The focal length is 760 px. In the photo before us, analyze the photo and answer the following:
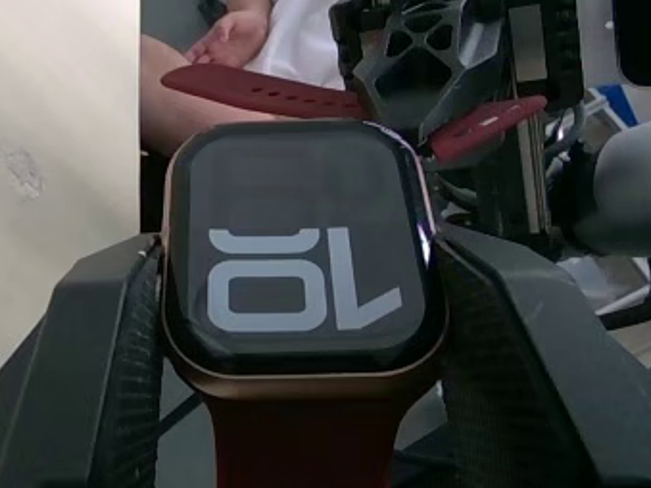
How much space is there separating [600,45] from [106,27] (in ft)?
1.116

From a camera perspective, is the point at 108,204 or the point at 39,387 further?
the point at 108,204

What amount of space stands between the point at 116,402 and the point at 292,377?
23 mm

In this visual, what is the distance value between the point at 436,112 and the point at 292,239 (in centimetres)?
4.7

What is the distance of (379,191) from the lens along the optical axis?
100mm

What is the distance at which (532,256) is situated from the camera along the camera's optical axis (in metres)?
0.091

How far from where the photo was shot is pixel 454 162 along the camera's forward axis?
0.454 ft

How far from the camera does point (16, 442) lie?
6.1 cm

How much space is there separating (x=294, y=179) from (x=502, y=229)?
126mm

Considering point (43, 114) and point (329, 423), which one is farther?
point (43, 114)

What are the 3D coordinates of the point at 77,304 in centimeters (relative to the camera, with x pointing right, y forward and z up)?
(-2.6, 7.7, -0.6)

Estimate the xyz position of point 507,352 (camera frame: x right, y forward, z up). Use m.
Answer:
(0.017, 0.074, -0.010)

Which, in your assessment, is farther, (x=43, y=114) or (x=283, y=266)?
(x=43, y=114)

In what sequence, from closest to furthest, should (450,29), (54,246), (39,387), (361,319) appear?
(39,387) → (361,319) → (450,29) → (54,246)

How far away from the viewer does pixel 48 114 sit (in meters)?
0.329

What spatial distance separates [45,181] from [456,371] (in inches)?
9.80

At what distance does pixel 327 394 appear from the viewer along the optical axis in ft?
0.287

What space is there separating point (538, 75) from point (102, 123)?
9.96 inches

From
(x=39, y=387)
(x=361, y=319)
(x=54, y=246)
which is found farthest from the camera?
(x=54, y=246)

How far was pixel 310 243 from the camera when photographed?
3.75 inches

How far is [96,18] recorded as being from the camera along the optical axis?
44.1 cm

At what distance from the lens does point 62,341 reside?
0.233ft

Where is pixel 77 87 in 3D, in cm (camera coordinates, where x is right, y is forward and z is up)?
(-12.7, 37.1, 7.9)
